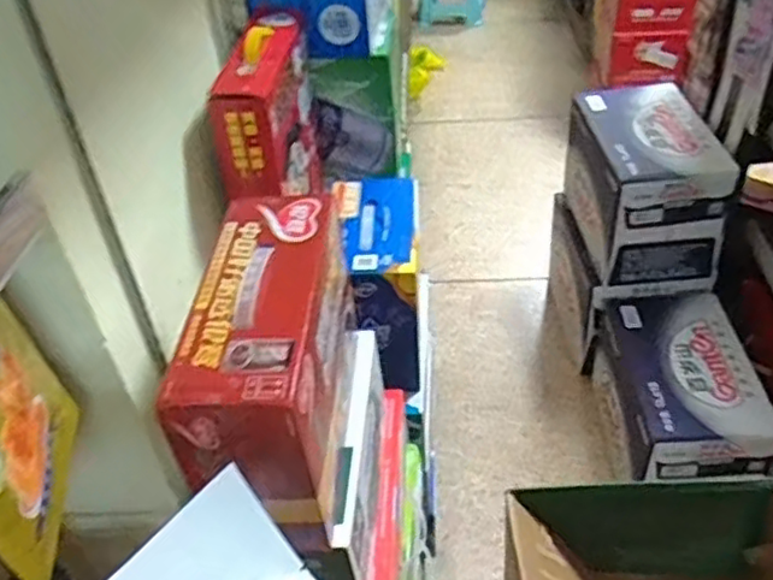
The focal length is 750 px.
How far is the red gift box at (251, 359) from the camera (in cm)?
69.5
